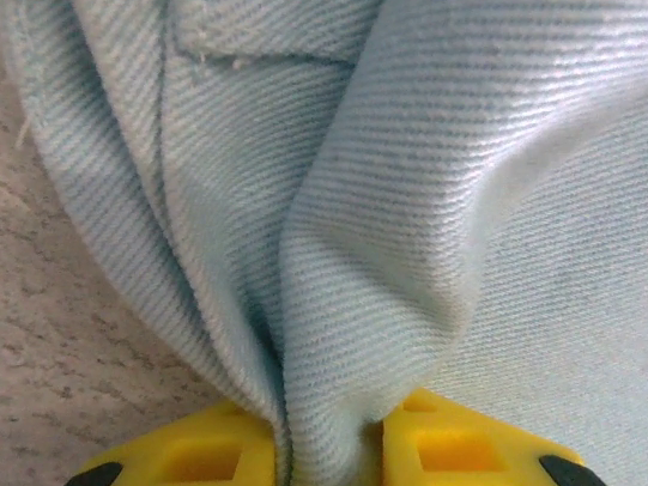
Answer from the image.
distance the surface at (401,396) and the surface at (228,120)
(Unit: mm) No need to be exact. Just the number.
49
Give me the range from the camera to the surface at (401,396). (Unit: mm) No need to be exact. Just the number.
72
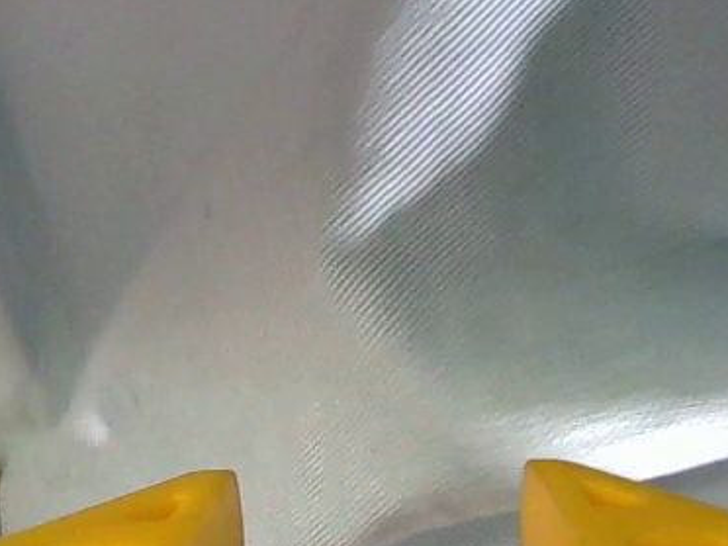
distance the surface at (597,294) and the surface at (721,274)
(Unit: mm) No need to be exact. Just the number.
26
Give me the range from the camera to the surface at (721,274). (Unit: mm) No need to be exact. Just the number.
153
